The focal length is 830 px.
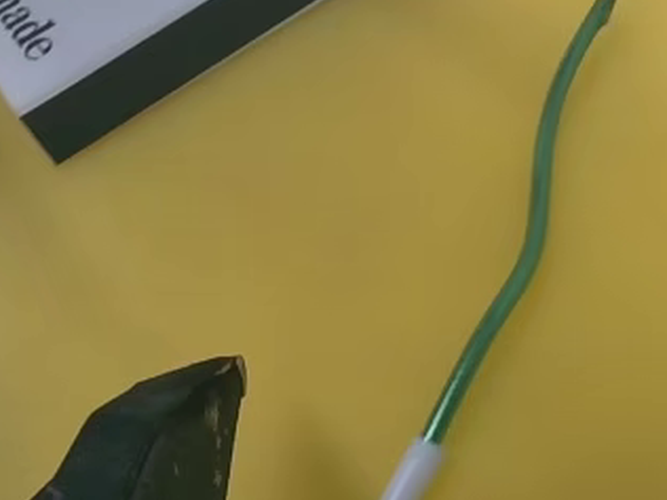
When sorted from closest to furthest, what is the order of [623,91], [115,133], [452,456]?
[452,456] < [623,91] < [115,133]

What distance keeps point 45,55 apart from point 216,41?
3.3 cm

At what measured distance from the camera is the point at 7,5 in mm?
175

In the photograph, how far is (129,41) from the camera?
0.530ft

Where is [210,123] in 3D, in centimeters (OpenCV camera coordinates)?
(-2.3, -2.4, 16.0)

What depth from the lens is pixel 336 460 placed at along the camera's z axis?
11.8 cm

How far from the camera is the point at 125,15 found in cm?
16.7

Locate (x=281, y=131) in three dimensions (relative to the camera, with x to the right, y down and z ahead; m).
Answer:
(-0.009, -0.022, 0.155)

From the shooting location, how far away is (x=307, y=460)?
119 mm

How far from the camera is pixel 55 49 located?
6.53 inches

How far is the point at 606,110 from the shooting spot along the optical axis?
13.6 centimetres

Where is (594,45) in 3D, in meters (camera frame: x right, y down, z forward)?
(0.047, -0.037, 0.144)

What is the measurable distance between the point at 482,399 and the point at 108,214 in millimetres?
78

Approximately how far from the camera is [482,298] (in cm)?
12.5

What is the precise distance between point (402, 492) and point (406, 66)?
0.081 m

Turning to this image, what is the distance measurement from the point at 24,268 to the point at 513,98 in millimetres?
92

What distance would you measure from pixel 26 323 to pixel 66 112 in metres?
0.040

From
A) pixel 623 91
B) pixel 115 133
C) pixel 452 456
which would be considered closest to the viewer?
pixel 452 456

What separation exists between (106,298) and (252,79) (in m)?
0.051

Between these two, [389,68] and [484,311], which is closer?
[484,311]

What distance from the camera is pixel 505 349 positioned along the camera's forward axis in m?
0.120

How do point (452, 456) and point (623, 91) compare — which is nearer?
point (452, 456)
